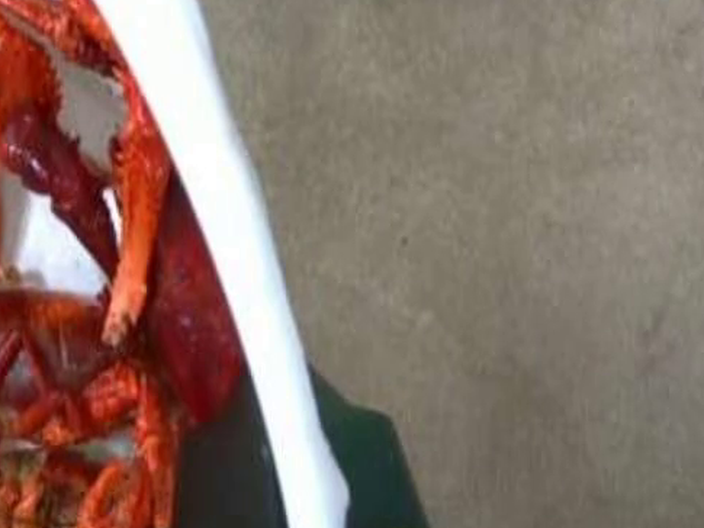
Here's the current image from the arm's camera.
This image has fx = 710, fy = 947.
Looking through the camera, pixel (582, 321) is about 68 cm away.
In camera coordinates, pixel (669, 454) has a depth of 66 cm.
The vector from pixel (624, 463) to pixel (656, 90) has a length of 24 cm.
The distance from the camera to pixel (604, 300) is 67 cm.
The depth of pixel (449, 318) is 71 cm.
